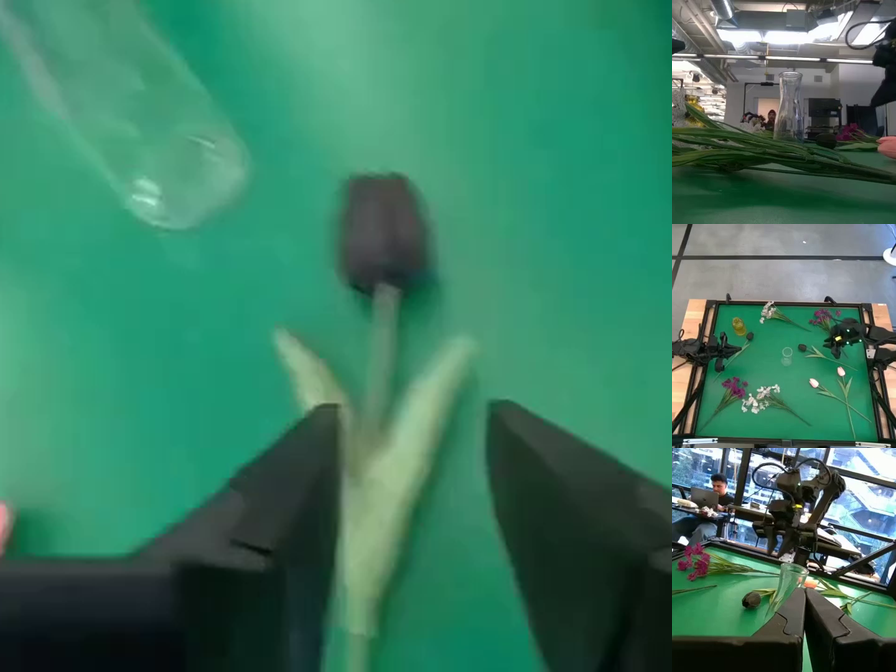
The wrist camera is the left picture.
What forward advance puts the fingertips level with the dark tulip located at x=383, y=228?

approximately 11.9 cm

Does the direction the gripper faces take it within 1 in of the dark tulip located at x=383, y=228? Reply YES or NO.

YES

